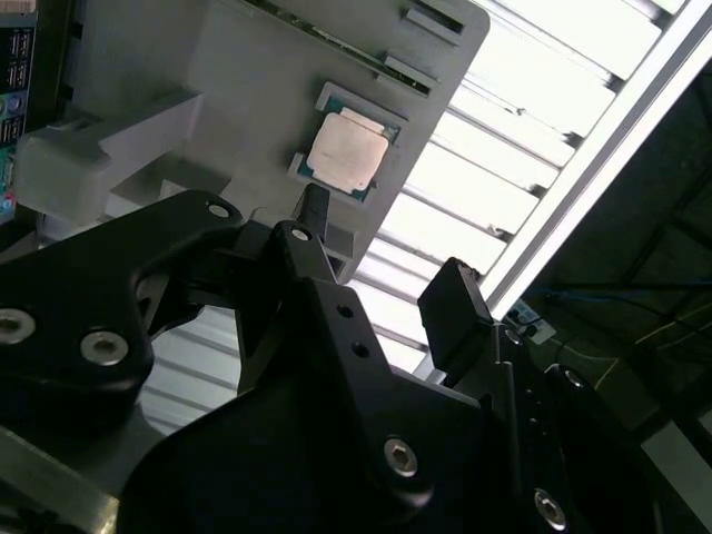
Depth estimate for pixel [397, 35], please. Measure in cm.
25.7
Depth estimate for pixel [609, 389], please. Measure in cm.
147.5
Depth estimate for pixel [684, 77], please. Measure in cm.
27.0
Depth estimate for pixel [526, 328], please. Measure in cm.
133.4
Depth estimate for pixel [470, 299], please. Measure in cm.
13.1
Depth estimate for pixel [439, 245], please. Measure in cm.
33.2
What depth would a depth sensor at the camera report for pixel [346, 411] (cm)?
6.6
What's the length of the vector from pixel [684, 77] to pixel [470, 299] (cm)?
25.3
